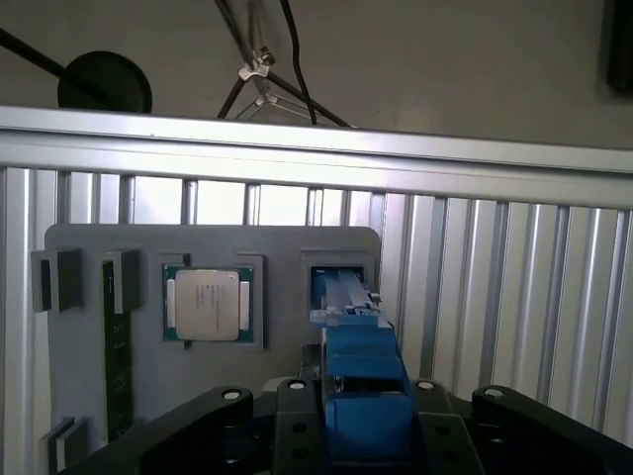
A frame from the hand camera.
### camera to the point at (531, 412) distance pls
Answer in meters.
Around 0.098m.

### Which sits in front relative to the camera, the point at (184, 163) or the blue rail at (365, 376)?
The blue rail at (365, 376) is closer.

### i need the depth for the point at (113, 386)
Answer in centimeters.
It's about 22.8cm away.

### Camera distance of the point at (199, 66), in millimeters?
Approximately 1027mm.

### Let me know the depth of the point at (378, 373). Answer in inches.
Somewhere near 4.1in.

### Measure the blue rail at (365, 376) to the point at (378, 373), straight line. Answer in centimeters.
About 0.4cm, straight-line.

